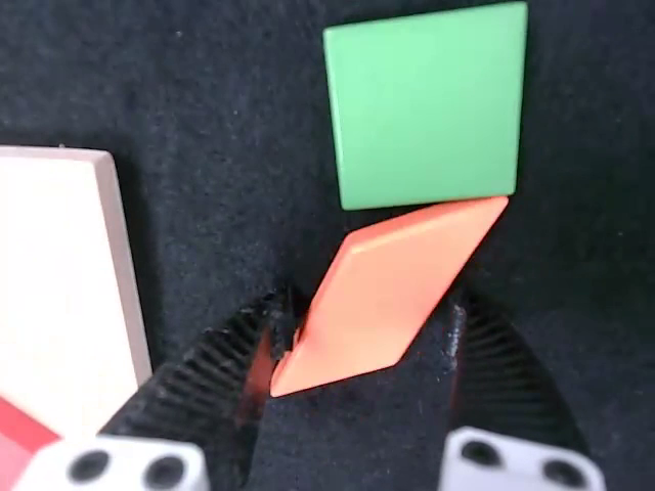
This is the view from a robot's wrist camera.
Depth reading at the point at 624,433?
13.6 cm.
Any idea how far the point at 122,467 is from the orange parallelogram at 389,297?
6.2 cm.
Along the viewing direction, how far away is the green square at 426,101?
8.8 cm.
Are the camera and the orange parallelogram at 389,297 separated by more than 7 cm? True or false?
True.
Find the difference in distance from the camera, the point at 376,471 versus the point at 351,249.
4.6 cm.
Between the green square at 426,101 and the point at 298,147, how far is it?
2.9 cm.
